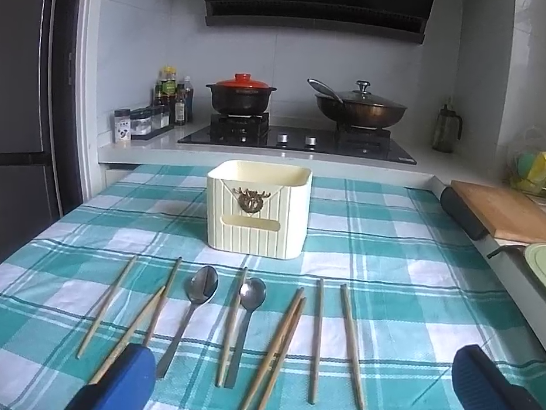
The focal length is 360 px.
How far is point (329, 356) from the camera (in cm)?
39.7
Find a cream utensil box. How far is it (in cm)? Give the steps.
Pixel: (257, 202)
Edge pixels: (207, 203), (307, 214)
Size in the image = √((307 - 207)² + (214 - 203)²) = 101 px
Real size ≈ 16.3 cm
Depth = focal length · real size / size in the image = 360 · 16.3 / 101 = 58.1 cm
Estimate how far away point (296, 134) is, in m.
1.30
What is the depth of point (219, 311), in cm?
45.2
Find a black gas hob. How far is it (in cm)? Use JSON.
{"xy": [225, 130], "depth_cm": 118.7}
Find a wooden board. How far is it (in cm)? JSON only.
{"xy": [508, 215], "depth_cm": 65.9}
